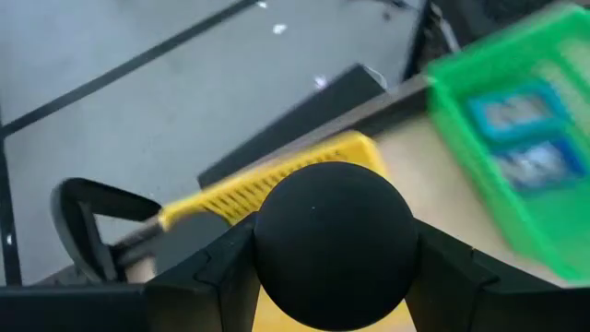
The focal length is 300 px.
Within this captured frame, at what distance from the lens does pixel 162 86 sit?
48.90 inches

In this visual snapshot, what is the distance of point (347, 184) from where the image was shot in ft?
0.267

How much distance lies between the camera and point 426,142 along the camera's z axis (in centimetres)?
24.3

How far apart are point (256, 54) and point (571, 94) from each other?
1.113 m

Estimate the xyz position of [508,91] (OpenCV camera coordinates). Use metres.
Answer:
(0.164, -0.060, 0.229)

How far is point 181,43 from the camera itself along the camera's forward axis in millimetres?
1307

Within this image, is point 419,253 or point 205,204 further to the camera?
point 205,204

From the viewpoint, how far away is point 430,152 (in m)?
0.240

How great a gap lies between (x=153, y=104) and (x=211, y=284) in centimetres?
132.7

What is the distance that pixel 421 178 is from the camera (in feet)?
0.772

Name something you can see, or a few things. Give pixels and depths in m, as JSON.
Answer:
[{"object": "black roll", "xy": [334, 242], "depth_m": 0.079}]

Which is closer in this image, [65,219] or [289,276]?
[289,276]

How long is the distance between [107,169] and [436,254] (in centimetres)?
134.5

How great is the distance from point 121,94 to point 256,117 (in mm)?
644

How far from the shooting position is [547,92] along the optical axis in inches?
8.78

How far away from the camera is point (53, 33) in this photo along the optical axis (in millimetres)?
1517

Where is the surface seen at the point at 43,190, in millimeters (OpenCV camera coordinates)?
(-1030, 87, 1201)

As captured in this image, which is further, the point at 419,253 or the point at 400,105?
the point at 400,105
